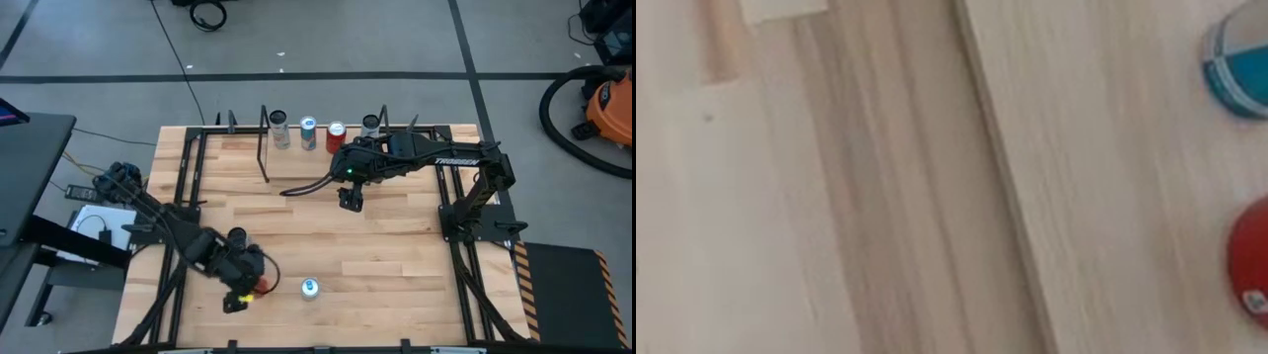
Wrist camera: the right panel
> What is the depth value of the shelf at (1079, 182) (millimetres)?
about 357 millimetres
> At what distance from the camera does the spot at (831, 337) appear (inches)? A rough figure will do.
about 14 inches
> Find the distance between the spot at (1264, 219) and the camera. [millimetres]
about 345 millimetres
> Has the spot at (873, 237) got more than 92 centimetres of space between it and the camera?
no
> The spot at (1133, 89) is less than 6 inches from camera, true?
no
